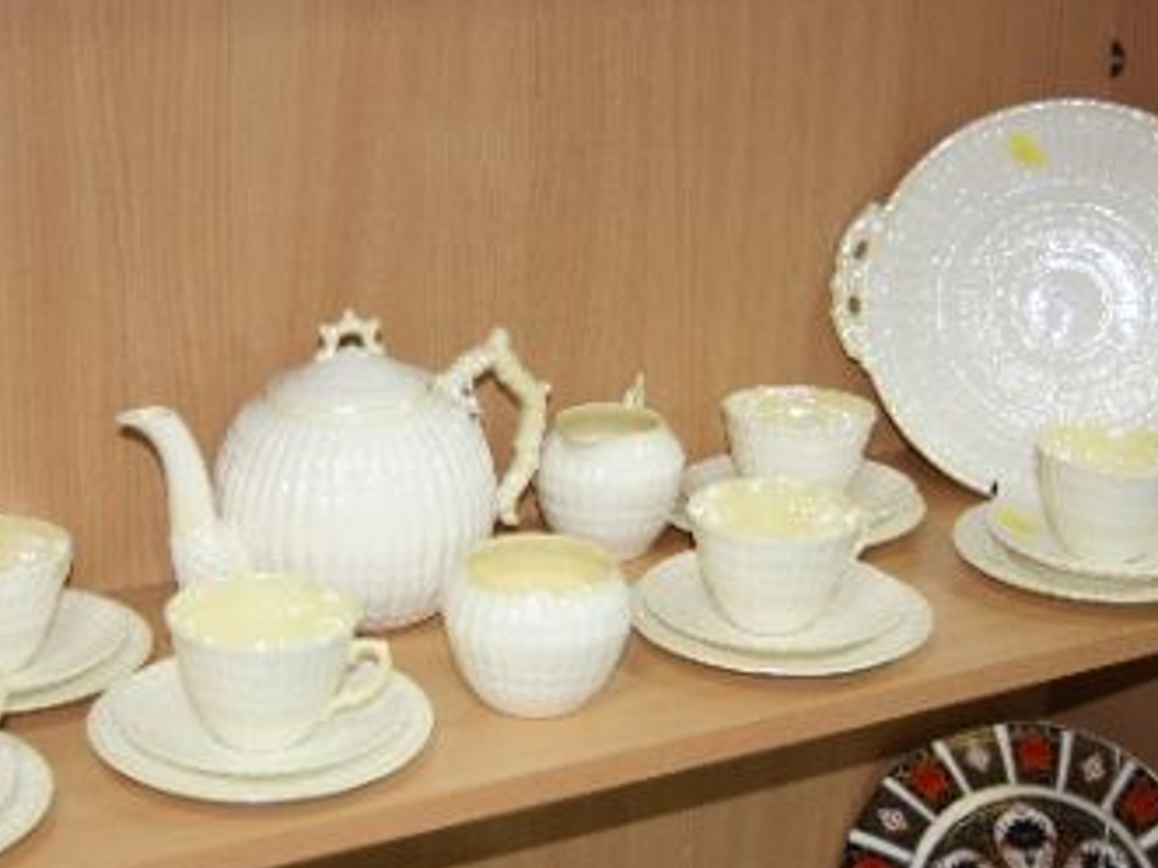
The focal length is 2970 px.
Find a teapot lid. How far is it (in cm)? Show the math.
Position in the image: (351, 376)
Edge pixels: (271, 383), (432, 376)
Span in the image = √((432 - 271)² + (383 - 376)²) = 161 px
Actual span ≈ 8.2 cm
Depth = focal length · actual span / span in the image = 2970 · 8.2 / 161 = 151.3 cm
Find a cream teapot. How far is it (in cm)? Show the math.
Position in the image: (351, 474)
Edge pixels: (169, 509), (540, 435)
Span in the image = √((540 - 169)² + (509 - 435)²) = 378 px
Actual span ≈ 19.1 cm
Depth = focal length · actual span / span in the image = 2970 · 19.1 / 378 = 150.1 cm
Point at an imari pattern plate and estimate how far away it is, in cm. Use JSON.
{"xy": [1030, 866], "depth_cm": 182.6}
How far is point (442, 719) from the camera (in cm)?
145.5
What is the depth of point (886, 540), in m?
1.65
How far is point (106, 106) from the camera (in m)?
1.50
